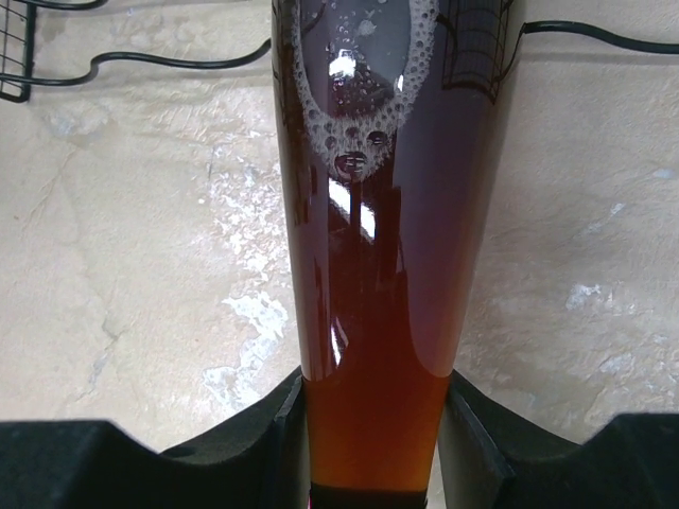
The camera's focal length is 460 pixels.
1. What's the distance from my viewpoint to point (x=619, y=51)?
About 16.0 centimeters
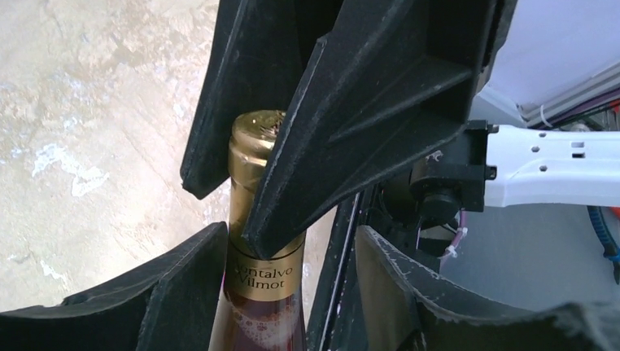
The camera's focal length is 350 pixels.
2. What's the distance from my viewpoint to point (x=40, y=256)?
About 28.6 centimeters
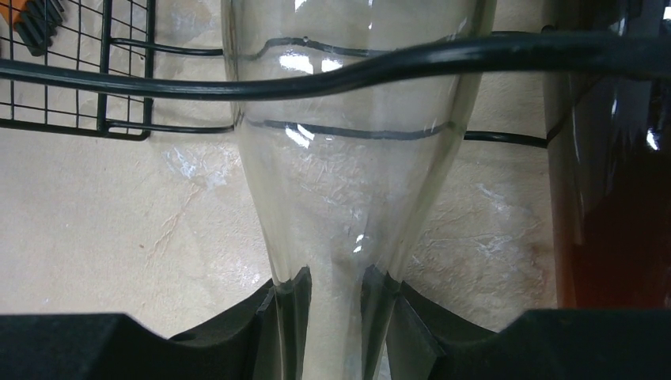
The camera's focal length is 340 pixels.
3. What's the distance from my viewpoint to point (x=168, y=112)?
About 19.3 centimeters
